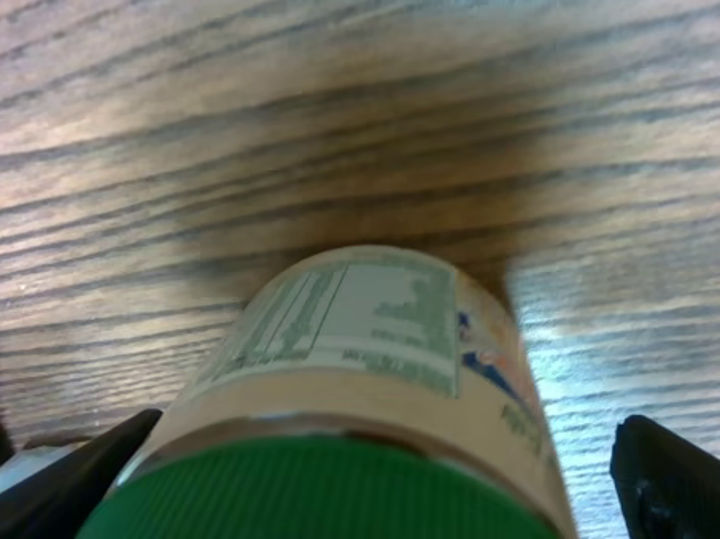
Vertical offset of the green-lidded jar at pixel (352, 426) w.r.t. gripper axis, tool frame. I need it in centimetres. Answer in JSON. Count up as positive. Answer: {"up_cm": 2.8}
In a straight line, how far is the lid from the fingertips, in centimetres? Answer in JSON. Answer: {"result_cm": 4.3}
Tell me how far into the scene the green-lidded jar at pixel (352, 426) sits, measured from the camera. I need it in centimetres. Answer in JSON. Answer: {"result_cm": 6.0}
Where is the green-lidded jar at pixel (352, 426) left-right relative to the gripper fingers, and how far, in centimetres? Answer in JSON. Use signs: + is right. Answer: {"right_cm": -0.5}
